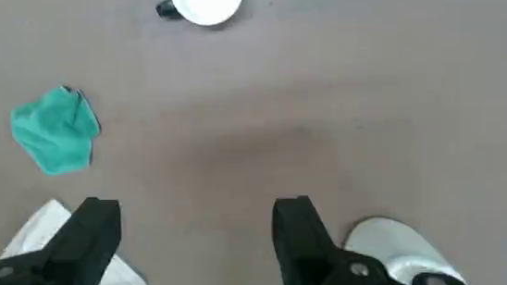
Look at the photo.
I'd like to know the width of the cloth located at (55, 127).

12.2 cm

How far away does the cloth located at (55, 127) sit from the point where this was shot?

55.3 cm

